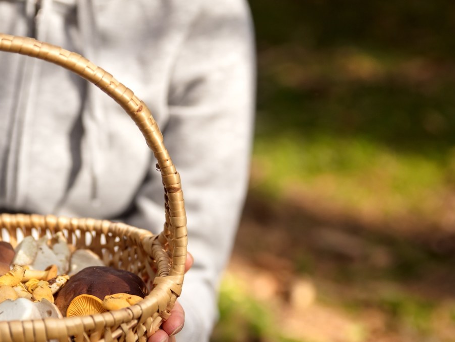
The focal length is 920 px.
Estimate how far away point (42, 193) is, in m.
1.261
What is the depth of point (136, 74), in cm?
125.4
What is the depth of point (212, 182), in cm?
127.2
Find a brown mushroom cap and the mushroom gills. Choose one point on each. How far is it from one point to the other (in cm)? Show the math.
Brown mushroom cap: pixel (100, 285), depth ~ 94.3 cm
Mushroom gills: pixel (85, 306), depth ~ 92.1 cm
Offset in the image plane ~ 2.3 cm
Depth offset = 94.3 - 92.1 = 2.2 cm
Straight-line distance = sqrt(offset in the image plane**2 + depth offset**2) = sqrt(2.3**2 + 2.2**2) = 3.2 cm
